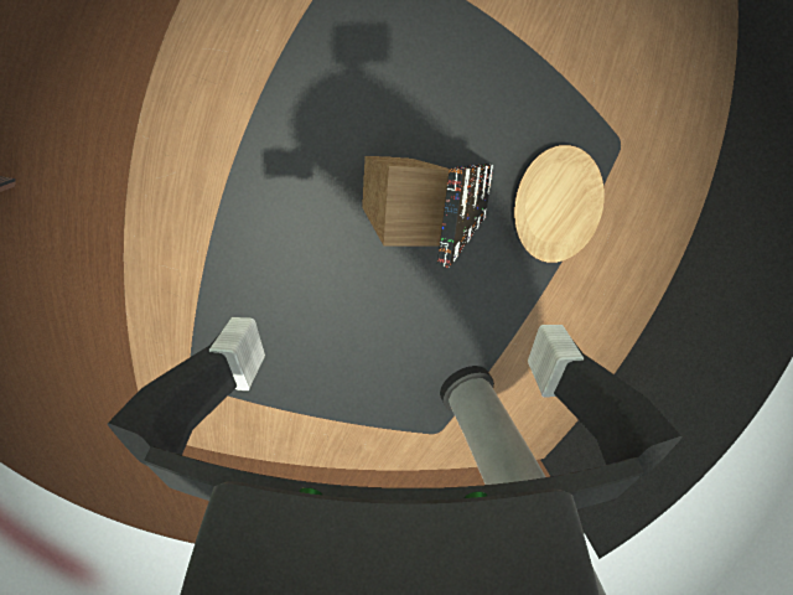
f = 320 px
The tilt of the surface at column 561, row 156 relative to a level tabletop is 28 deg.
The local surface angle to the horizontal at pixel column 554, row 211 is 0 deg.
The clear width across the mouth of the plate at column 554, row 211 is 0.158 m.
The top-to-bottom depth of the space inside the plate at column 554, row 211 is 0.013 m.
